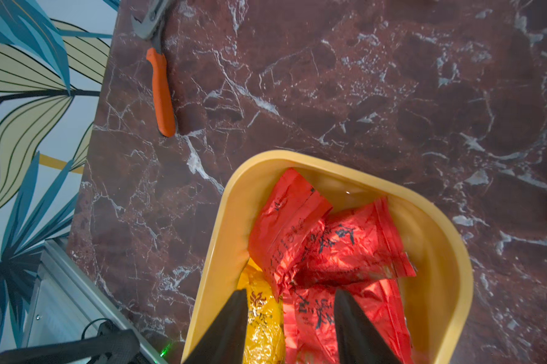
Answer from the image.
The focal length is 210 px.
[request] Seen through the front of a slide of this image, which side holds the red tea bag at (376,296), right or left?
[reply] right
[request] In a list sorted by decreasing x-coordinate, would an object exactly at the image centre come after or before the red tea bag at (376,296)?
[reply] after
